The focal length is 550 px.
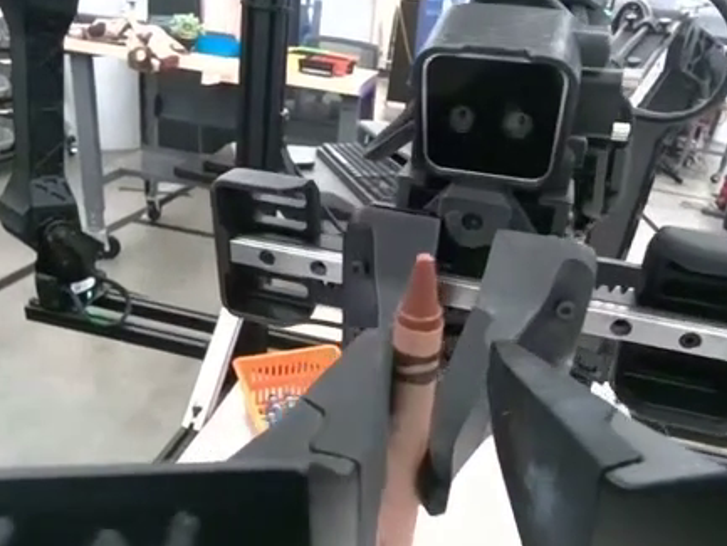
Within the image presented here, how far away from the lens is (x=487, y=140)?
0.585 ft

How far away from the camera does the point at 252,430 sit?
1.826 feet

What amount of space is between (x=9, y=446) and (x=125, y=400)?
33.6 cm

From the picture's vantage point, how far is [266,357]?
57.5 centimetres

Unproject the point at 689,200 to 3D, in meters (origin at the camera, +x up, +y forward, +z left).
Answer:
(0.690, 4.986, -3.109)

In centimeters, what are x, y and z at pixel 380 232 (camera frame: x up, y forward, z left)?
(1.3, 17.3, -0.6)

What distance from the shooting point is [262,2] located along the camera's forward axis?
0.490 metres

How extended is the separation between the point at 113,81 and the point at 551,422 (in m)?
3.242

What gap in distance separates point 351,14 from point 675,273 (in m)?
3.525

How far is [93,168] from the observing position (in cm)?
252.4

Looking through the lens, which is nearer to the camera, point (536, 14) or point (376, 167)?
point (536, 14)

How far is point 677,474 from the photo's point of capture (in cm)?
5.9

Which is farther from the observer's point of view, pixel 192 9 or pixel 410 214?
pixel 192 9

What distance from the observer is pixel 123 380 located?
1949 millimetres

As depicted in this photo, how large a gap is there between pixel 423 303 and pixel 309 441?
0.046m

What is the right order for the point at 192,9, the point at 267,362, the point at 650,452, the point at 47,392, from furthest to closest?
the point at 192,9 → the point at 47,392 → the point at 267,362 → the point at 650,452

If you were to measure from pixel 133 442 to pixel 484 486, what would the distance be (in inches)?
56.74

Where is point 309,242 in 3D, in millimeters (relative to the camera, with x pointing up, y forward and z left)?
(12, 211, 20)

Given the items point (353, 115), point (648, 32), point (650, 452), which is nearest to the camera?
point (650, 452)

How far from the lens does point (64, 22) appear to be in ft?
2.024

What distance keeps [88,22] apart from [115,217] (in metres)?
1.093

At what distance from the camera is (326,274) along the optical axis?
204 mm

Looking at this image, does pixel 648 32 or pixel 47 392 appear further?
pixel 47 392
